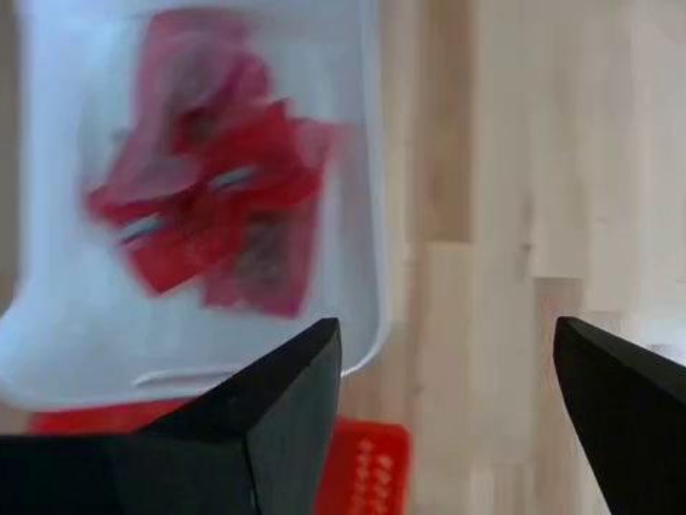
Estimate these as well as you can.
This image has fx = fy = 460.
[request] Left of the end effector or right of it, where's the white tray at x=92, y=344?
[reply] Left, no doubt.
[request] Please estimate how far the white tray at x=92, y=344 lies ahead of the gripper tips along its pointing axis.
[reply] 10.0 centimeters more.
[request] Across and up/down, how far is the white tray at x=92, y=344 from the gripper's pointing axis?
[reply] Move the gripper 16.7 centimeters left and 6.3 centimeters down.
